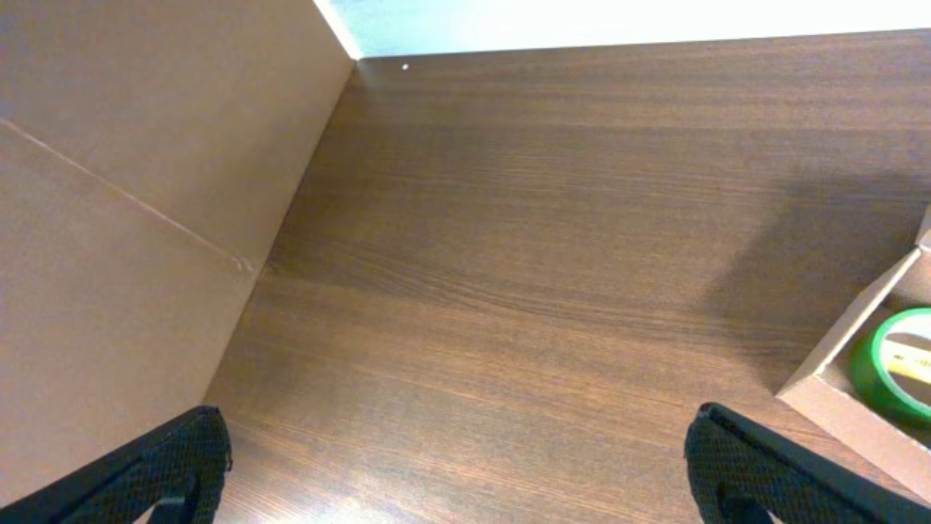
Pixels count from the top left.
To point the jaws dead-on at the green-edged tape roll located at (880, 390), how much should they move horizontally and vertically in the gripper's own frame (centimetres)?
Right: 33.7 cm / down: 18.9 cm.
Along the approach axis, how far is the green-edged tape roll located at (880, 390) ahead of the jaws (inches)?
8.9 in.
